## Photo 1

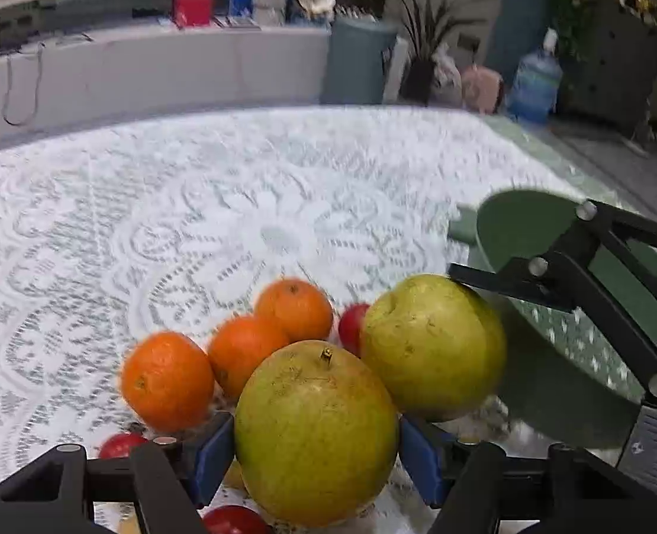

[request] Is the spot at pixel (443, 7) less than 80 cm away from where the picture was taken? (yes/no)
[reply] No
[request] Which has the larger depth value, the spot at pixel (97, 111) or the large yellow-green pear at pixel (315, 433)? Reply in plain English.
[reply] Seen from the camera, of the spot at pixel (97, 111) and the large yellow-green pear at pixel (315, 433) the further one is the spot at pixel (97, 111).
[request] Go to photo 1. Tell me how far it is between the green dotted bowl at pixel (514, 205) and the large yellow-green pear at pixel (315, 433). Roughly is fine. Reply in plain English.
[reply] In the real scene, the green dotted bowl at pixel (514, 205) and the large yellow-green pear at pixel (315, 433) are separated by 24 cm, point to point.
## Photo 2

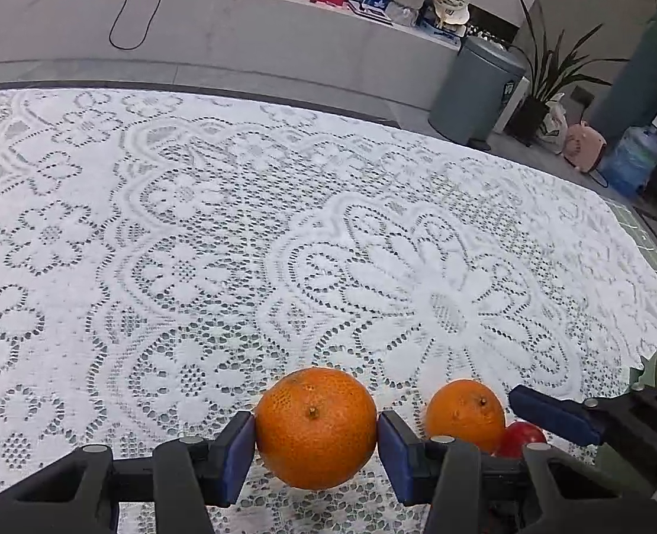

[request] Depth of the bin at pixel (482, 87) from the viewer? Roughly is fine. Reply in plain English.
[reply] Seen from the camera, the bin at pixel (482, 87) lies at a depth of 147 cm.
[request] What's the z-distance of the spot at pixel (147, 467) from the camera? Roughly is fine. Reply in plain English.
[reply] The spot at pixel (147, 467) has a depth from the camera of 9 cm.
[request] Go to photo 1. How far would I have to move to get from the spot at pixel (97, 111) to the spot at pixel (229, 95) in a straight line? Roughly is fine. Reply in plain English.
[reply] The Euclidean distance from the spot at pixel (97, 111) to the spot at pixel (229, 95) measures 52 cm.
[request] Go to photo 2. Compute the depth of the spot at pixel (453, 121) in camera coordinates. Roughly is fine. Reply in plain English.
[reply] The photo places the spot at pixel (453, 121) at a depth of 162 cm.
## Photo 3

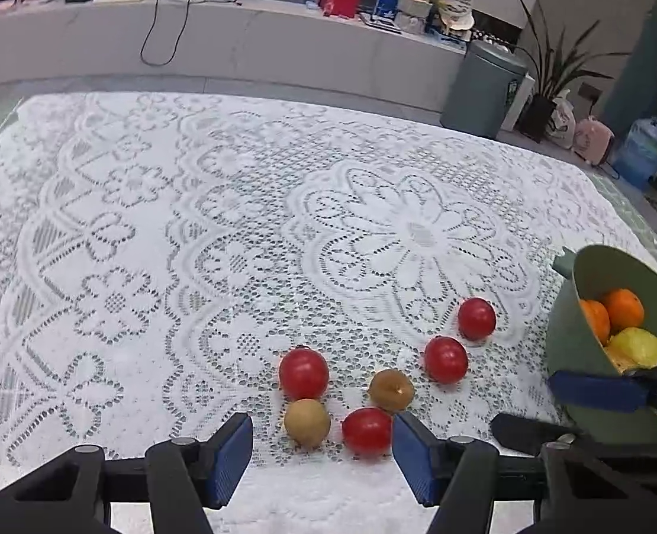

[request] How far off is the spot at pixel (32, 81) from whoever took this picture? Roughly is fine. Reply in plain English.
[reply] The distance between the camera and the spot at pixel (32, 81) comes out to 139 cm.
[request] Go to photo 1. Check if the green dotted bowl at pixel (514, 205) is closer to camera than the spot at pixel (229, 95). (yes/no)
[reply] Yes
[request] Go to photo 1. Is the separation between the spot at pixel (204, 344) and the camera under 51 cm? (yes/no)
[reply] Yes
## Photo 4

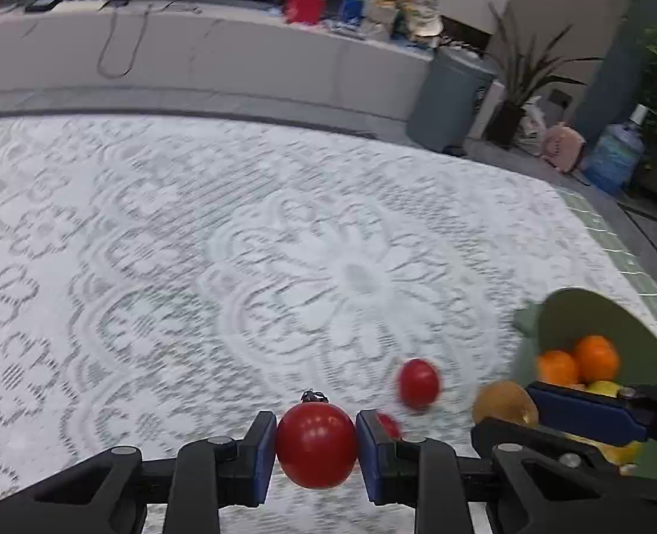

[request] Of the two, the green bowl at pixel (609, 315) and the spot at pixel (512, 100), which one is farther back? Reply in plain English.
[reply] Measured from the camera, the farther of the green bowl at pixel (609, 315) and the spot at pixel (512, 100) is the spot at pixel (512, 100).
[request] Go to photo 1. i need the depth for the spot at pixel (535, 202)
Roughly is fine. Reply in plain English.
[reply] From where the picture was taken, the spot at pixel (535, 202) is about 30 cm away.
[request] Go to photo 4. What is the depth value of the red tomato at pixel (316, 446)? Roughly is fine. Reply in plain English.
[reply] Relative to the camera, the red tomato at pixel (316, 446) sits at a depth of 14 cm.
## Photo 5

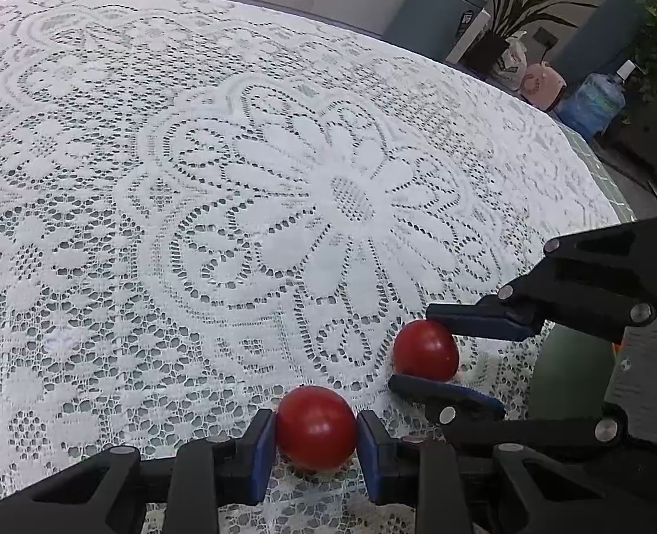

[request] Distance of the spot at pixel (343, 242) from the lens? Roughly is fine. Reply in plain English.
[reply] From where the picture was taken, the spot at pixel (343, 242) is about 24 cm away.
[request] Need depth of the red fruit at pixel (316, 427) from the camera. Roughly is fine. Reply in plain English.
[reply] Along the camera's viewing axis, the red fruit at pixel (316, 427) is 14 cm out.
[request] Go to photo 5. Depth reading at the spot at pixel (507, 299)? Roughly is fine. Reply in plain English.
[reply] The z-distance from the camera to the spot at pixel (507, 299) is 17 cm.
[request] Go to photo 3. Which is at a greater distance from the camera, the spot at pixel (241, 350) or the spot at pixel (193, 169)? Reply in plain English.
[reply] Given the spot at pixel (241, 350) and the spot at pixel (193, 169), the farther one from the lens is the spot at pixel (193, 169).
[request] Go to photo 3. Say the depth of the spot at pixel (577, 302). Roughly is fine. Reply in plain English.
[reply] The range from the camera to the spot at pixel (577, 302) is 27 cm.
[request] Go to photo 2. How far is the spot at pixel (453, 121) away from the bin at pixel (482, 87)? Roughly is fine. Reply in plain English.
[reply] A string stretched from the spot at pixel (453, 121) to the bin at pixel (482, 87) would measure 19 cm.
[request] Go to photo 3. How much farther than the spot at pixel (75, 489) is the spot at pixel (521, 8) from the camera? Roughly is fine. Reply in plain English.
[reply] Relative to the camera, the spot at pixel (521, 8) is deeper than the spot at pixel (75, 489) by 170 cm.
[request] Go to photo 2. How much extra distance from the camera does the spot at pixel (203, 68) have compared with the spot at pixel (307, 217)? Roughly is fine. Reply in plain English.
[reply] Seen from the camera, the spot at pixel (203, 68) lies further off than the spot at pixel (307, 217) by about 112 cm.
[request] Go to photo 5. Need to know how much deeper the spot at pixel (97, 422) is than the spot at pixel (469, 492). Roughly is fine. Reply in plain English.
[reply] The depth of the spot at pixel (97, 422) exceeds that of the spot at pixel (469, 492) by 5 cm.
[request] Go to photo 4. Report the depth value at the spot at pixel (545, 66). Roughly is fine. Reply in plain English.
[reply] The camera sees the spot at pixel (545, 66) at a depth of 178 cm.
